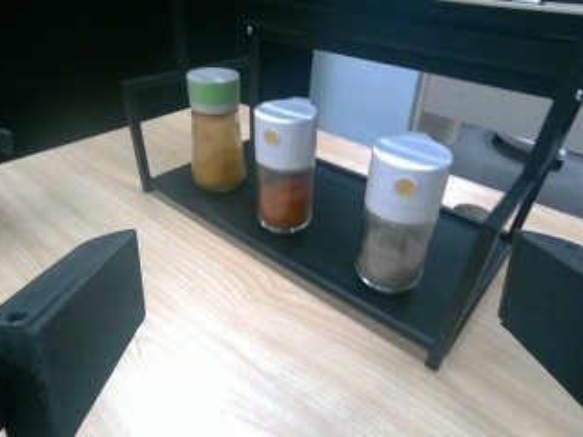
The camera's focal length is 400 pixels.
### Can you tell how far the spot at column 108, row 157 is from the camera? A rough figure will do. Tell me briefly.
Maybe 0.66 m.

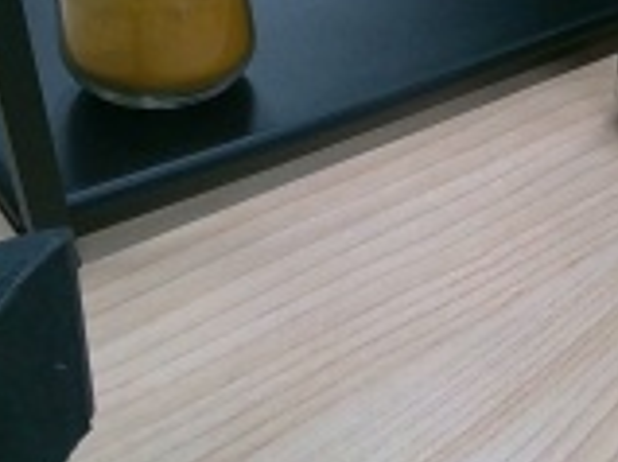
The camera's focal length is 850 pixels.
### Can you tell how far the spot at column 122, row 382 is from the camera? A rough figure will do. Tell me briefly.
Maybe 0.24 m.

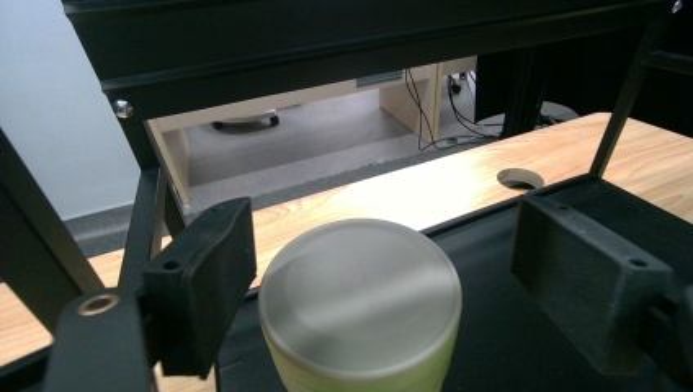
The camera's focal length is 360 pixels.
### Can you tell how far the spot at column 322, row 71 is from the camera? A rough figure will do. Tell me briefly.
Maybe 0.19 m.

